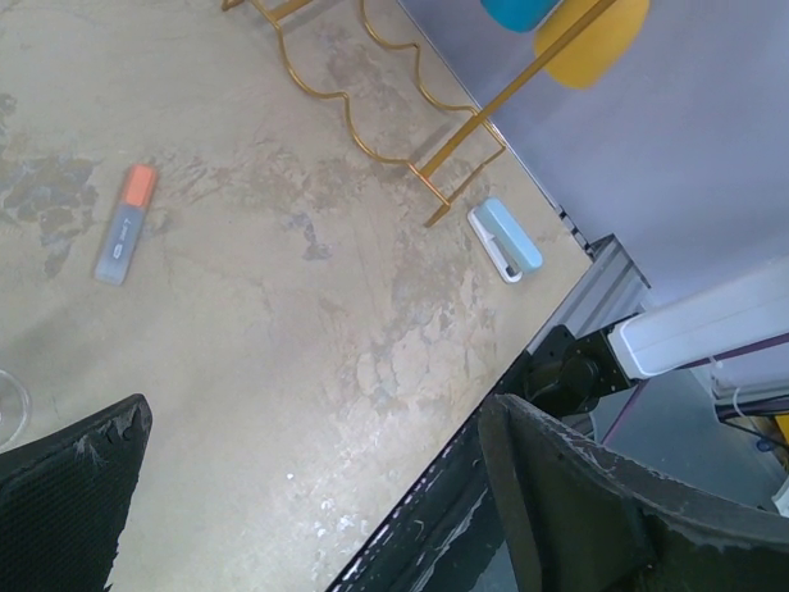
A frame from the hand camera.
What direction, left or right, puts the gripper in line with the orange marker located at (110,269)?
left
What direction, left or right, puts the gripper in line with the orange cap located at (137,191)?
left
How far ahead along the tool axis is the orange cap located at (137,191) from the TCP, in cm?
33.5 cm
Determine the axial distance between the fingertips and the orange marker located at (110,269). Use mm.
266 mm
